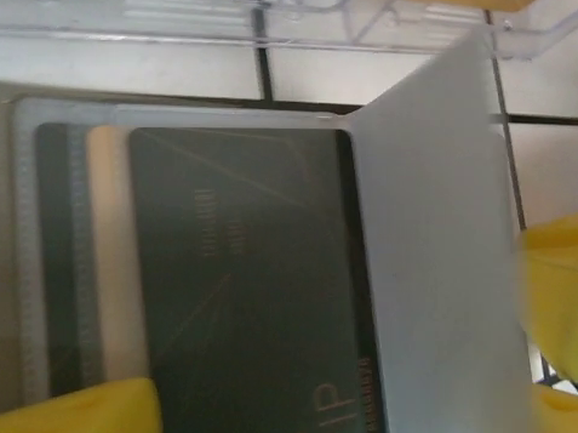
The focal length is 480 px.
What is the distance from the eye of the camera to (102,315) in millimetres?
94

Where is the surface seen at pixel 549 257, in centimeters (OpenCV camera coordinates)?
(7.4, 1.2, 13.2)

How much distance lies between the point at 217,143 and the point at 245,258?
27 millimetres

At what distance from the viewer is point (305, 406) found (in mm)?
110

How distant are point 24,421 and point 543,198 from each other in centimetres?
18.1

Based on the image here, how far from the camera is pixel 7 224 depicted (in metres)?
0.09

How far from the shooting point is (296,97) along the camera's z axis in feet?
0.44

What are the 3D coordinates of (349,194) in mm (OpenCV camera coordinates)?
(16, -6, 125)

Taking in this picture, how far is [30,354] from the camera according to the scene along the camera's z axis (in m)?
0.09

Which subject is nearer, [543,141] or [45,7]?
[45,7]

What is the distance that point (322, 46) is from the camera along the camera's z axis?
14.0 cm

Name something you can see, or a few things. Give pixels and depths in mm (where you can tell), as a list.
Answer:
- dark plastic credit card [247, 322]: 107 mm
- translucent grey leaf [440, 298]

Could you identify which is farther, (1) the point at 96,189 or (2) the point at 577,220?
(2) the point at 577,220

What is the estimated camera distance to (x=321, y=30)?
0.461 feet

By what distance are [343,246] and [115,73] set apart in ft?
0.22

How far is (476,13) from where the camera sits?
0.18 meters

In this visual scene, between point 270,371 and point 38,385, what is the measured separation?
0.150ft
